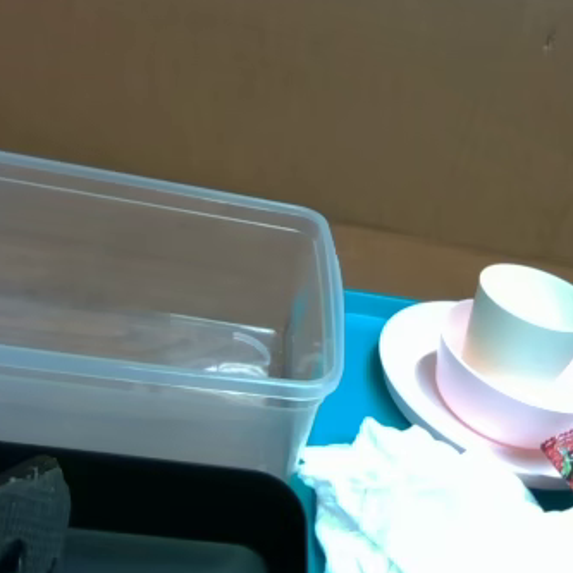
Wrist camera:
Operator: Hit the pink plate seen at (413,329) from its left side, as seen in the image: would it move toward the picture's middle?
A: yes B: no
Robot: B
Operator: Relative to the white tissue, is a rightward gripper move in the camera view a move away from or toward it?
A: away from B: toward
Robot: B
